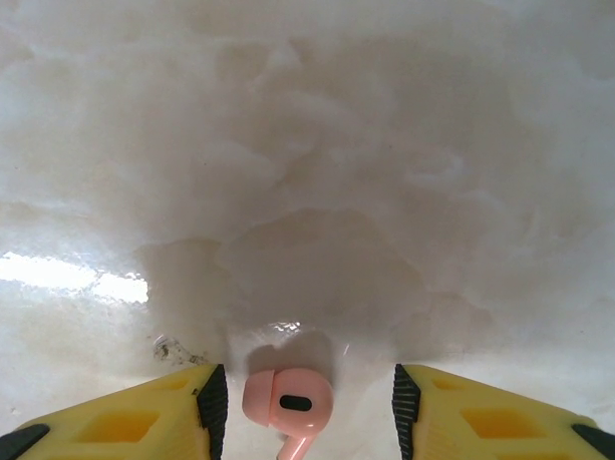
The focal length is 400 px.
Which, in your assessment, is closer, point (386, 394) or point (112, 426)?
point (112, 426)

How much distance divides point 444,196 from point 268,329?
0.051 meters

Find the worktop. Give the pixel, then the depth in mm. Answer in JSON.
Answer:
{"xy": [319, 140], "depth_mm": 80}

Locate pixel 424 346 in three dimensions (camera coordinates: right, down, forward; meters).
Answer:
(0.030, 0.029, 0.099)

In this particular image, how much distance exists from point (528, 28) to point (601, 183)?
0.039 m

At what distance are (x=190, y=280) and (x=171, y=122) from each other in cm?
3.4

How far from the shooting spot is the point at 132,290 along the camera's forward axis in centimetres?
8.9

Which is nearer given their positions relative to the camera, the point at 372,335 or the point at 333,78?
the point at 333,78

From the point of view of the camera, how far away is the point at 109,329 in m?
0.092

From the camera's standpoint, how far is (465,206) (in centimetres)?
8.7

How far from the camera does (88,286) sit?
0.088m

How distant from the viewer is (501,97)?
79 mm

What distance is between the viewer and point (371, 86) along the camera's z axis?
3.03 inches

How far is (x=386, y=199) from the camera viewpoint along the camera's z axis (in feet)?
0.279

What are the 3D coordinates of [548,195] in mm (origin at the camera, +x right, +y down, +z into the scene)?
(54, -8, 87)

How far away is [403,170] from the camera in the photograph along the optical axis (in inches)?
3.27

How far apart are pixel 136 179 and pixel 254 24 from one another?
1.50 inches

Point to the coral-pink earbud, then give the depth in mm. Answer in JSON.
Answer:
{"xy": [287, 399], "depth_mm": 87}
